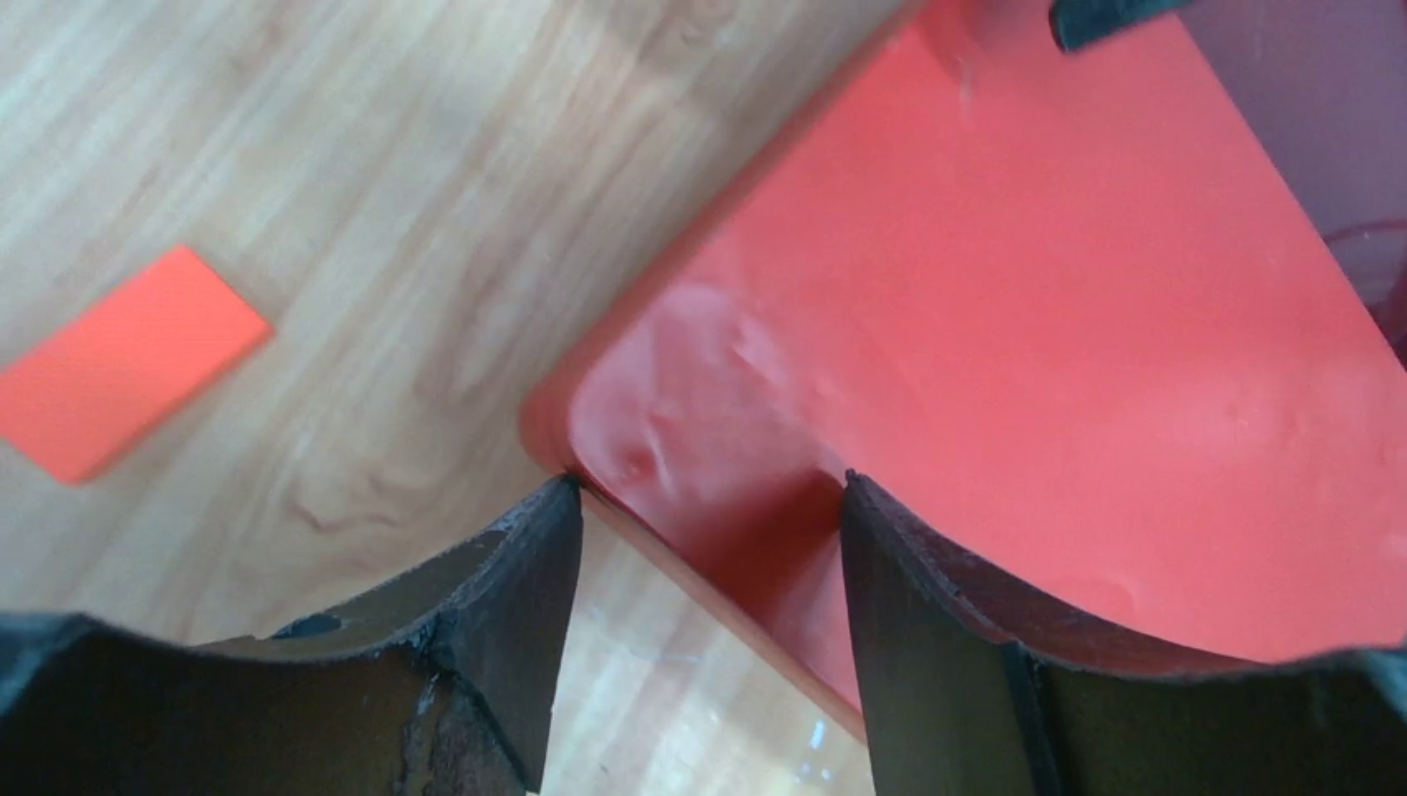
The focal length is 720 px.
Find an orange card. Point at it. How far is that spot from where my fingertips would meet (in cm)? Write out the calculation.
Where the fingertips would meet: at (709, 489), depth ≈ 14.9 cm
Orange card: at (125, 357), depth ≈ 14.9 cm
Forward = object depth − fingertip depth = 14.9 − 14.9 = 0.0 cm
Right of the fingertips ≈ -12.3 cm
Down from the fingertips ≈ -2.7 cm
Straight-line distance = √(forward² + right² + down²) = √(0.0² + (-12.3)² + (-2.7)²) = 12.6 cm
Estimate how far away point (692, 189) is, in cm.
21.1
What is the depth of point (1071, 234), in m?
0.18
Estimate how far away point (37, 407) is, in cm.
14.4
